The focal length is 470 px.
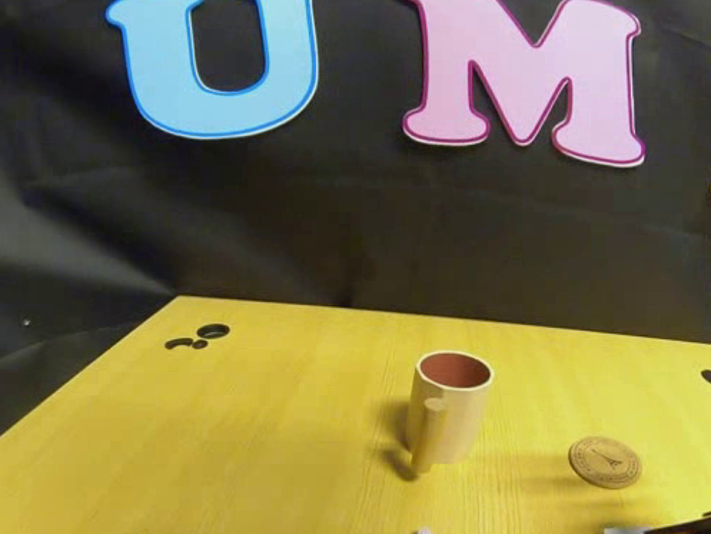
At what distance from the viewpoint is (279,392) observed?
1.678ft

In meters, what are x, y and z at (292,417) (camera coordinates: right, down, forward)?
(-0.066, 0.184, 0.467)

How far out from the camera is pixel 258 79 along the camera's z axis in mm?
576

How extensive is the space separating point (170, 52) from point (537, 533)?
767 mm

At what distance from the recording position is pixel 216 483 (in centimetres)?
35.4

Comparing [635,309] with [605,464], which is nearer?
[605,464]

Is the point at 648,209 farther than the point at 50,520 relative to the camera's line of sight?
Yes

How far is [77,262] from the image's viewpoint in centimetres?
67.7

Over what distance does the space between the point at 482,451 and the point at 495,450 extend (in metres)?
0.015

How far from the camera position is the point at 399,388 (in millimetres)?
535

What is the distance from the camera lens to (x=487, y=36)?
0.521 meters

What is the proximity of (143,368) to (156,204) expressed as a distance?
0.301m

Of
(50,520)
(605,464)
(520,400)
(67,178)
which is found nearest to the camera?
(50,520)

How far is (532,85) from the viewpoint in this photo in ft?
1.787

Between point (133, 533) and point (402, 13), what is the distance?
720 mm

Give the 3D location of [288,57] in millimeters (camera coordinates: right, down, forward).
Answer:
(-75, -327, 562)

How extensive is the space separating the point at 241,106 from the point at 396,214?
280mm

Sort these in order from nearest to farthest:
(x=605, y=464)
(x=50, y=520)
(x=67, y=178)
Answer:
(x=50, y=520) < (x=605, y=464) < (x=67, y=178)

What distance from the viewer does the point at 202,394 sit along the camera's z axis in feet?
1.629

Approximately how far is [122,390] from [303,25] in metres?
0.593

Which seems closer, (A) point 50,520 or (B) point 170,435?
(A) point 50,520

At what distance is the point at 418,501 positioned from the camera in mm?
351

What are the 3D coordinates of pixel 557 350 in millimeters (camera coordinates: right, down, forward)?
(316, 129, 651)
